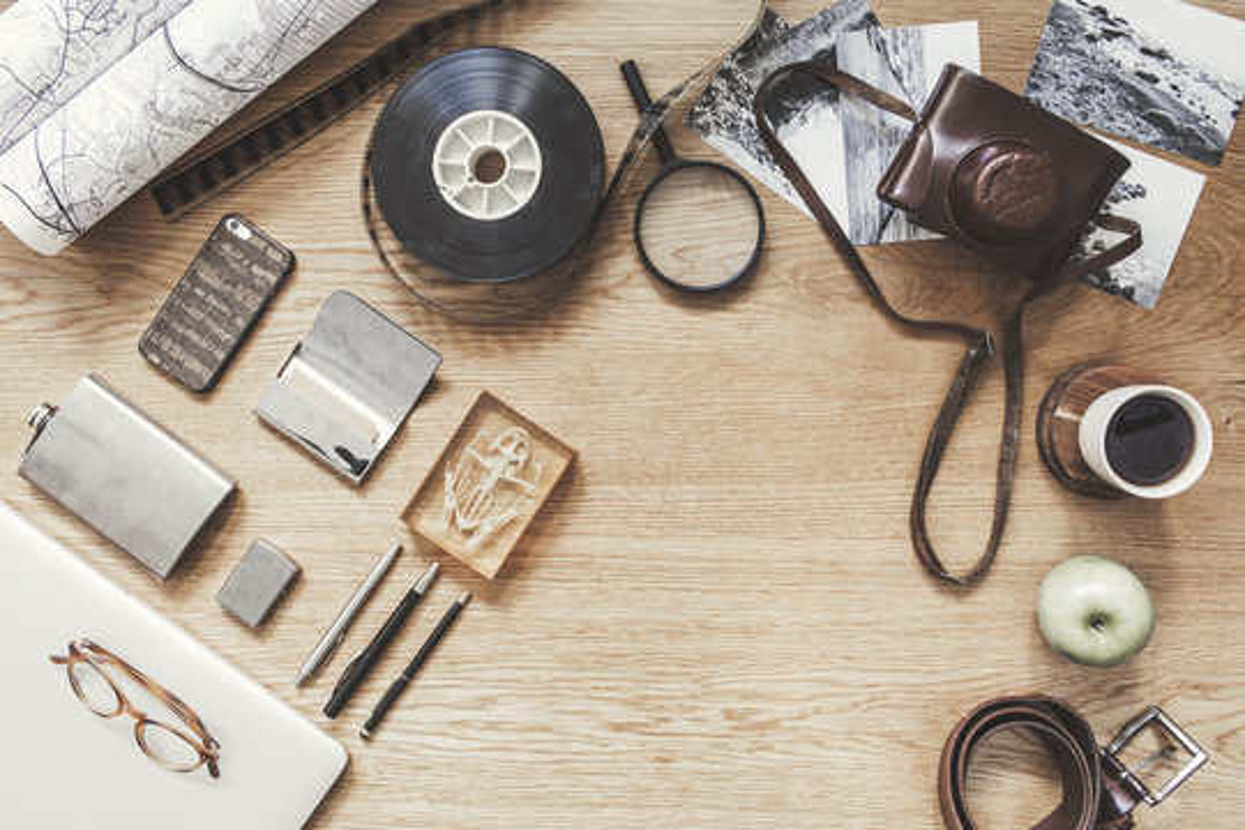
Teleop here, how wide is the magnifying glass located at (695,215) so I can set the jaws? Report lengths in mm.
roughly 93 mm

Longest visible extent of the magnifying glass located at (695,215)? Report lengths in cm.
Roughly 18.1 cm.

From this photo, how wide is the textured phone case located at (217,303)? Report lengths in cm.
I'd put it at 6.2 cm.

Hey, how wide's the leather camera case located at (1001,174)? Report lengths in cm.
Looks like 14.1 cm.

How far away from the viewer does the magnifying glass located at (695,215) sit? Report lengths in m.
Estimated at 0.916 m.

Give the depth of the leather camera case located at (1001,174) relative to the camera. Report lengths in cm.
It's about 84.8 cm away.

